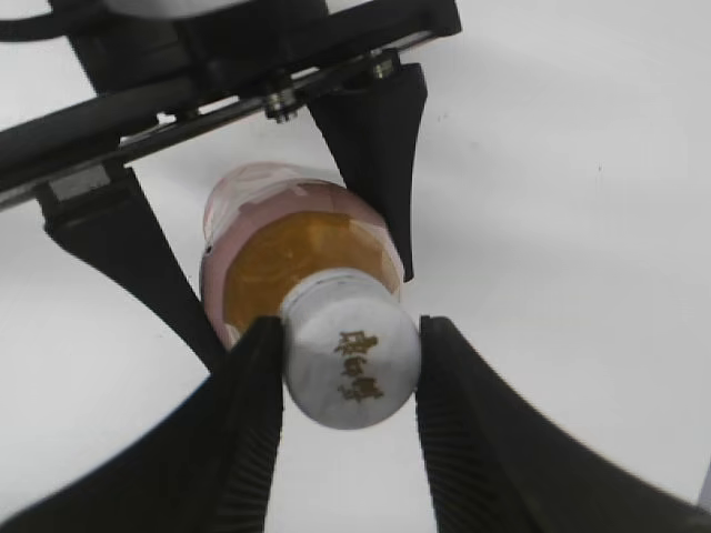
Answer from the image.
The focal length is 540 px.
lens-to-cap near (351,365) distance (m): 0.11
lens-to-spot at (414,123) distance (m): 0.17
lens-to-spot at (666,318) distance (m): 0.41
lens-to-spot at (678,28) distance (m): 0.37
